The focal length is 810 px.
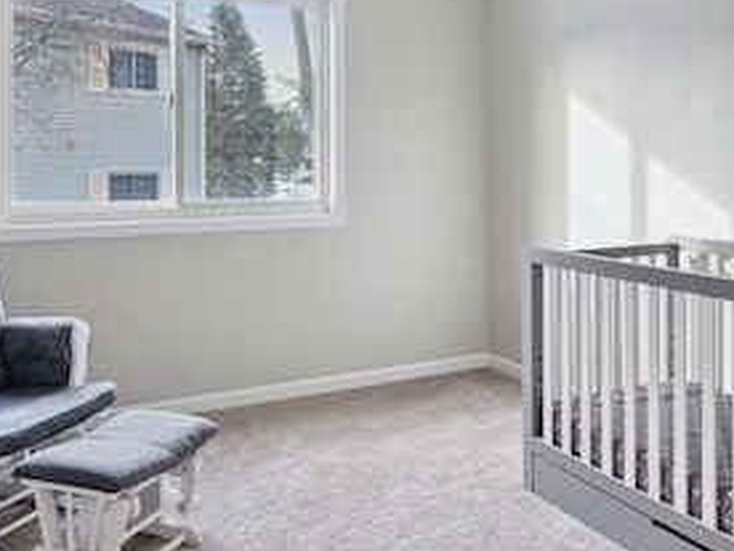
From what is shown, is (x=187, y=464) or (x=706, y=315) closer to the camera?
(x=706, y=315)

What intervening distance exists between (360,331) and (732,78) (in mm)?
2186

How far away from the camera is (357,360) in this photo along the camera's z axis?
4.27 meters

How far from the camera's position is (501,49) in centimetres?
427

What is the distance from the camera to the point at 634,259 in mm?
3174

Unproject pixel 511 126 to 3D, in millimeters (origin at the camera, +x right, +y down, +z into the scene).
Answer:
(783, -807, 4249)

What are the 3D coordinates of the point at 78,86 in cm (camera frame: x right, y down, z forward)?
(-128, -85, 355)

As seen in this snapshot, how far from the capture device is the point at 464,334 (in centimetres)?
456

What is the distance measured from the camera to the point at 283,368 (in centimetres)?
409

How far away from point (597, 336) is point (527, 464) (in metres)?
0.58

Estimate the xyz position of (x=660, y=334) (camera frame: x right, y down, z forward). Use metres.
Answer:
(0.89, 0.17, 2.46)

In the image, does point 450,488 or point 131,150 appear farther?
point 131,150

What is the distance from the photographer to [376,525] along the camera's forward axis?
2.73 metres

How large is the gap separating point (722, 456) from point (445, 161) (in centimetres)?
235

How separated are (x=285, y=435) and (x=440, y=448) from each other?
670 mm

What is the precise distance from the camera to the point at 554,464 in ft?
9.31

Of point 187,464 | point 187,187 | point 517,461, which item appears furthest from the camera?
point 187,187

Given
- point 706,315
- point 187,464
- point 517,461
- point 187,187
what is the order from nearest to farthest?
point 706,315 → point 187,464 → point 517,461 → point 187,187

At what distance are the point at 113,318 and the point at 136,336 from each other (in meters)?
0.14

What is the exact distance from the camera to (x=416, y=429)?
11.9ft

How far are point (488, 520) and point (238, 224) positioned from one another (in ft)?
6.02

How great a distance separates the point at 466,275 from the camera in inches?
178
